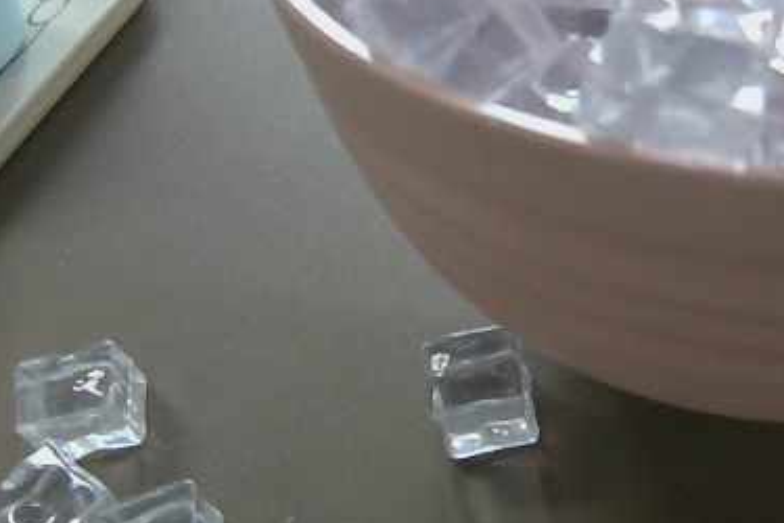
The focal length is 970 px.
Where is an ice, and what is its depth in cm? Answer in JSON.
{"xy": [76, 400], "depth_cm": 23.1}
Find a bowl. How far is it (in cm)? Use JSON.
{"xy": [764, 293], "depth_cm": 12.4}
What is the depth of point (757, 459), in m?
0.212
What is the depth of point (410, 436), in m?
0.226
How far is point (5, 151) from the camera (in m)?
0.299
